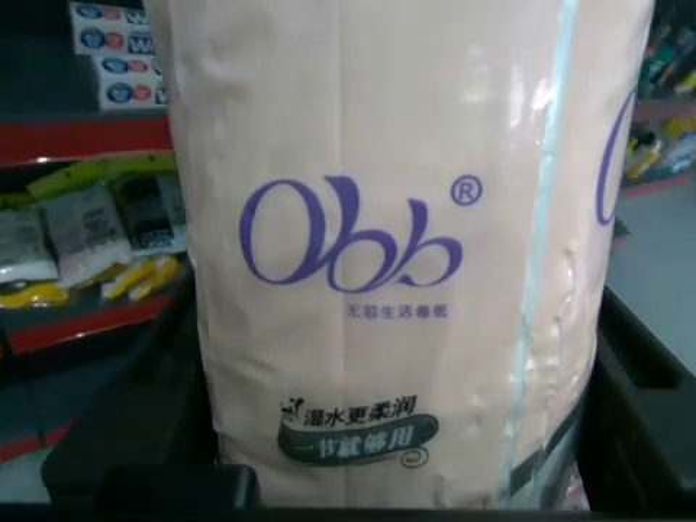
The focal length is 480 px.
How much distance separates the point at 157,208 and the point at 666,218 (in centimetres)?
276.0

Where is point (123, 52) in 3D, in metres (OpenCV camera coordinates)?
(-0.270, -0.250, 0.565)

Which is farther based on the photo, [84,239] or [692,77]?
[692,77]

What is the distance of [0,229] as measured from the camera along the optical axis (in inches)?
31.09

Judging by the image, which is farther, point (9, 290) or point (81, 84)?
point (9, 290)

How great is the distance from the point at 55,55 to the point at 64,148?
0.402 ft

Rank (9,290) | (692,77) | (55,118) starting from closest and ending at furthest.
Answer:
1. (55,118)
2. (9,290)
3. (692,77)

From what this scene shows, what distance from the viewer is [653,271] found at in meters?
2.350

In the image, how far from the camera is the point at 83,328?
79.8 cm

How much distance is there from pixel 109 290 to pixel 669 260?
262.3 cm

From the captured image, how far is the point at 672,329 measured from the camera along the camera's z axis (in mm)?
2188

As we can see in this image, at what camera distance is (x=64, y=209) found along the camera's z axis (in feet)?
2.733

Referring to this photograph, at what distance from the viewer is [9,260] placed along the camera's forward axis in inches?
29.88

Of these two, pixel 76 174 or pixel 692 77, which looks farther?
pixel 692 77

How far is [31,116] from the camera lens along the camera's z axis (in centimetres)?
46.9

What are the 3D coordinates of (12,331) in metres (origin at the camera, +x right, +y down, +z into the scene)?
(-0.536, 0.112, 0.749)

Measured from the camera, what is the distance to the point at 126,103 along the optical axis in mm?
516

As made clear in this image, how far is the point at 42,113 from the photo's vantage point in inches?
18.72

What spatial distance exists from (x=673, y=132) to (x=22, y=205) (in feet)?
6.444

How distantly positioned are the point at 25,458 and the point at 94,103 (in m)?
0.910

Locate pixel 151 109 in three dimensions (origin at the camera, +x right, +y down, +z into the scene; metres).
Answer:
(-0.222, -0.170, 0.531)

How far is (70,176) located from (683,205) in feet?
10.219

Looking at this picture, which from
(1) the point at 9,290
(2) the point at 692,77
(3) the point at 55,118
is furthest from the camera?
(2) the point at 692,77
